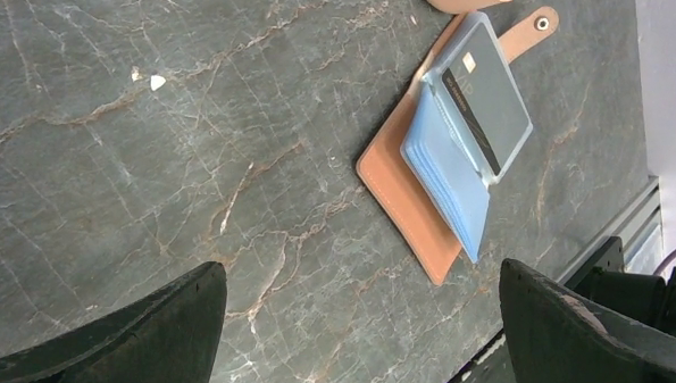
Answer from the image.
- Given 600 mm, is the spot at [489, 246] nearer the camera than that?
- yes
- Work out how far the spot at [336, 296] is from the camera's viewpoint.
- 244 mm
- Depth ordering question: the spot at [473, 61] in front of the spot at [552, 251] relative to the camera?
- yes
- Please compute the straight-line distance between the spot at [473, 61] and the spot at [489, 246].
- 130 mm
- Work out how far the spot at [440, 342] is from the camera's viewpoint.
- 304 mm
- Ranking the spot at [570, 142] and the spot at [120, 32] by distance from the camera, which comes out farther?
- the spot at [570, 142]
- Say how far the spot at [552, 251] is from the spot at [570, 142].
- 107 mm
